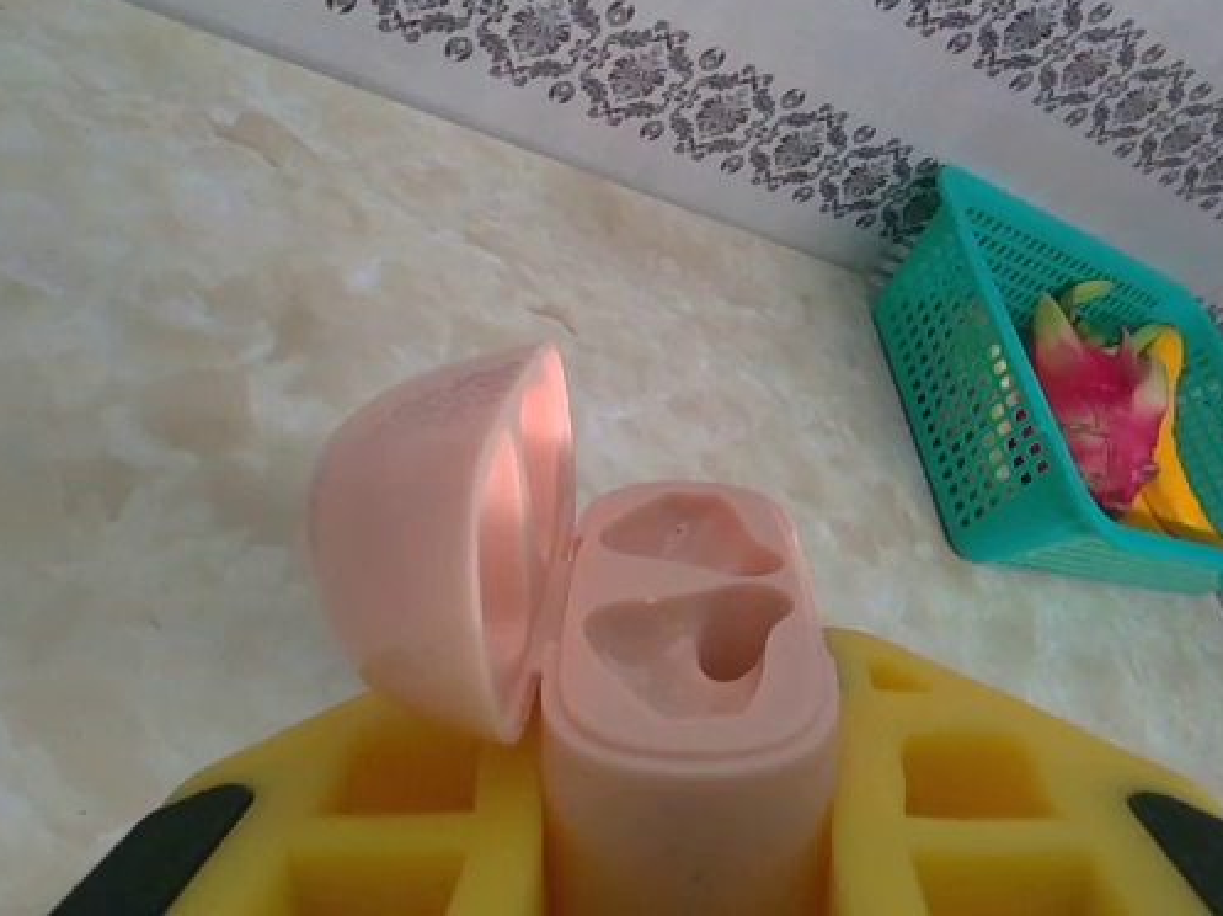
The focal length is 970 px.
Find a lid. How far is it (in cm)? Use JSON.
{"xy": [441, 510], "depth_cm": 6.9}
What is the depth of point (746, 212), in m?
0.623
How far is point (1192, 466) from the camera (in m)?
0.749
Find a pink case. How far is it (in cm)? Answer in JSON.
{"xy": [660, 621], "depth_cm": 7.9}
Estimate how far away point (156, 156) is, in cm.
39.0
